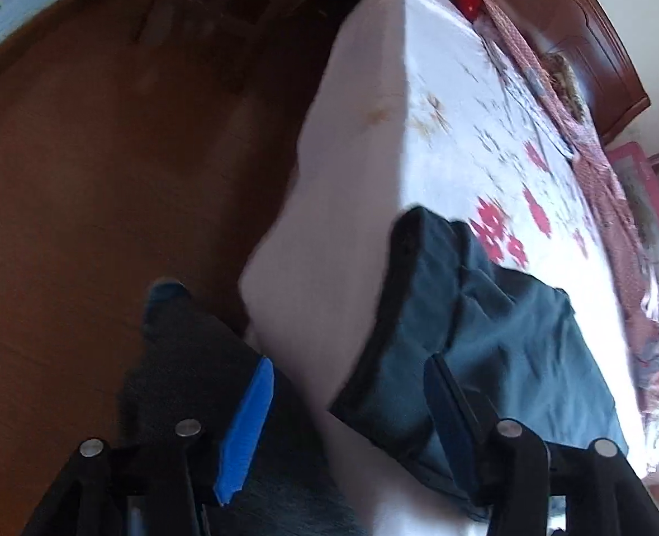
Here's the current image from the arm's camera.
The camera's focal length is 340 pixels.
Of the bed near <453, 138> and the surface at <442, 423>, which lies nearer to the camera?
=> surface at <442, 423>
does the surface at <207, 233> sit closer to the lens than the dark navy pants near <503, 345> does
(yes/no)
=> no
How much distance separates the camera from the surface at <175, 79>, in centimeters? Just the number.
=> 79.2
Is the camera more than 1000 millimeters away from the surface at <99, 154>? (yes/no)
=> no
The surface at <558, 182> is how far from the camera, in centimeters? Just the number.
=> 70.1
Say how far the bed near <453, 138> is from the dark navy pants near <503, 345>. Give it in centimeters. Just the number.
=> 25.4
